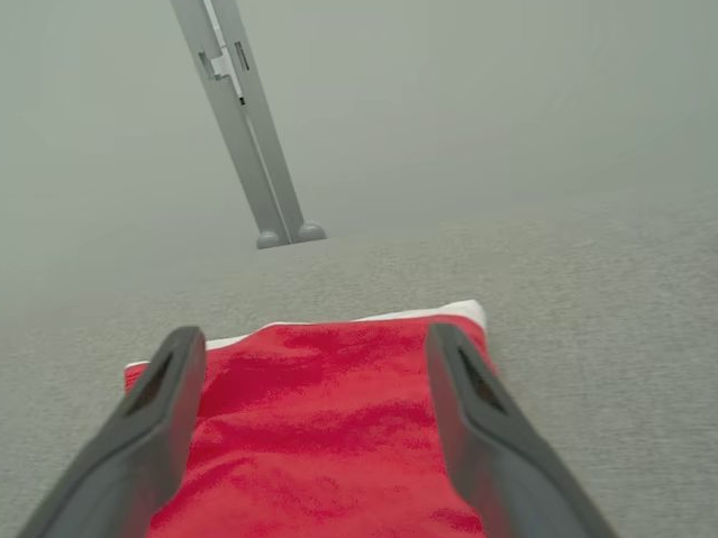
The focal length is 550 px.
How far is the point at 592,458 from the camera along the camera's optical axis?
22.9 cm

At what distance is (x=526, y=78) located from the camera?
0.704 m

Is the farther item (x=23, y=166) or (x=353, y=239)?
(x=23, y=166)

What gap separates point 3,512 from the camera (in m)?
0.266

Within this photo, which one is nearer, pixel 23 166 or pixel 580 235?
pixel 580 235

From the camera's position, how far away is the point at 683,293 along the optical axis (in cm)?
30.4

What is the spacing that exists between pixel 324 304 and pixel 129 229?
1.987 feet

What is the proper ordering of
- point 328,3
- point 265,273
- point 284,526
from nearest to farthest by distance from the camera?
point 284,526 < point 265,273 < point 328,3

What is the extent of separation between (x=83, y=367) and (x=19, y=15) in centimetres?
57.7

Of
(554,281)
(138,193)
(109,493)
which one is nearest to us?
(109,493)

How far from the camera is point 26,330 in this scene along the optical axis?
1.464ft

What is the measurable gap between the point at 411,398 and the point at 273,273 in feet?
0.720

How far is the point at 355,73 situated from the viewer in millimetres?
715

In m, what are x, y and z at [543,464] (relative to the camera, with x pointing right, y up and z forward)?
(0.024, -0.026, 0.076)

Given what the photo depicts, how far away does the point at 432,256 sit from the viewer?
1.300ft

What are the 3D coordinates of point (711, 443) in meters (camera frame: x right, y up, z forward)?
(0.136, -0.068, 0.226)

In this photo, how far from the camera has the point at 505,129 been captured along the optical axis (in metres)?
0.738

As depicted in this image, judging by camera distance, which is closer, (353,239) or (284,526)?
(284,526)

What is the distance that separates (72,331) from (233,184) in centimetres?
42.4

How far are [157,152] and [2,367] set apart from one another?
46.0 centimetres

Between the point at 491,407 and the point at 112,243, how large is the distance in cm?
89.6

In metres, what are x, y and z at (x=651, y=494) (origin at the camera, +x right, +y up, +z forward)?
(0.107, -0.084, 0.212)

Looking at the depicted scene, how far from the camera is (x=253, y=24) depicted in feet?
2.264
